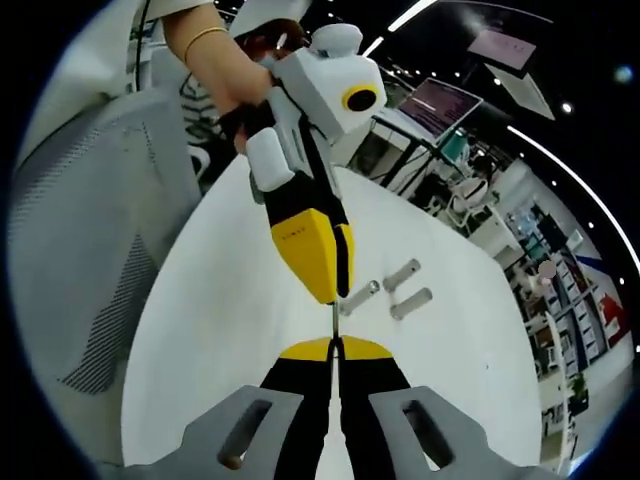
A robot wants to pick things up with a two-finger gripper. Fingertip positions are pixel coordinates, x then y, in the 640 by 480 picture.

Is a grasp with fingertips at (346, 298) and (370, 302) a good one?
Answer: Yes

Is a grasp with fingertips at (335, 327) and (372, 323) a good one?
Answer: No

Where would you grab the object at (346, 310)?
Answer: [[345, 296], [370, 301]]

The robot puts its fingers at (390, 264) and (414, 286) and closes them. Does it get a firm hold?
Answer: Yes

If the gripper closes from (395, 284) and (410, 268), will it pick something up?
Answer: Yes

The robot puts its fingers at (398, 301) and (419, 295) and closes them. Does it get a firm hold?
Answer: Yes

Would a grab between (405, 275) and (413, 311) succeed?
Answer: No

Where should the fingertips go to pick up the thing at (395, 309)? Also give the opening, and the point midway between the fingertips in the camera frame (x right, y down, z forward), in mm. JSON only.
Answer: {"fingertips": [[408, 285], [416, 322]], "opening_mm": 59, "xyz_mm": [112, 81, 266]}

